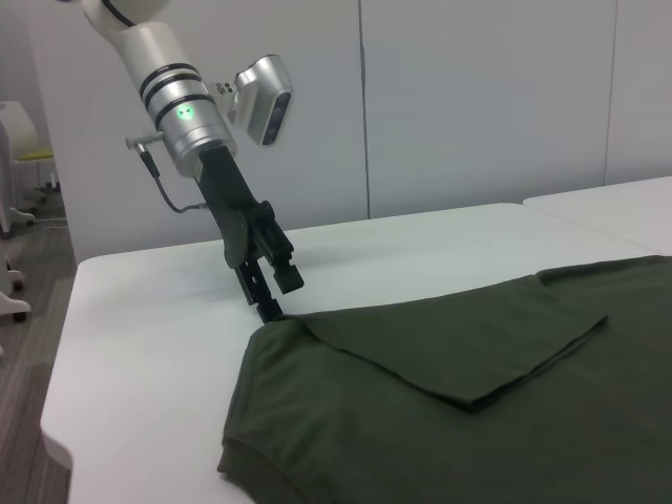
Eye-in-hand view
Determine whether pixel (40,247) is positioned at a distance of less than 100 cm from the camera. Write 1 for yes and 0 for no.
0
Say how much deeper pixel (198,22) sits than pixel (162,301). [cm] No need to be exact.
approx. 19 cm
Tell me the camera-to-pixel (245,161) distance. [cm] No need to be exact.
approx. 86 cm
